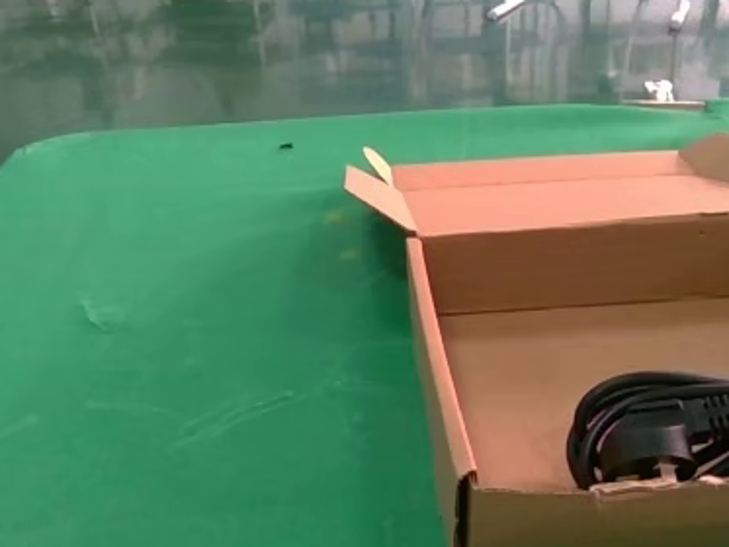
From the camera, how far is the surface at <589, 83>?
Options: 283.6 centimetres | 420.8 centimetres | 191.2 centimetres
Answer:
283.6 centimetres
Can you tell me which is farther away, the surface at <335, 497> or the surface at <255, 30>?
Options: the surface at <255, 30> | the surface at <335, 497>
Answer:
the surface at <255, 30>
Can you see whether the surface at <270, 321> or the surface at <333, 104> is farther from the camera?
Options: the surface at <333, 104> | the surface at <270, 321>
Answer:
the surface at <333, 104>
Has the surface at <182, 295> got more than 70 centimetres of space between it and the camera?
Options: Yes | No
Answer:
No
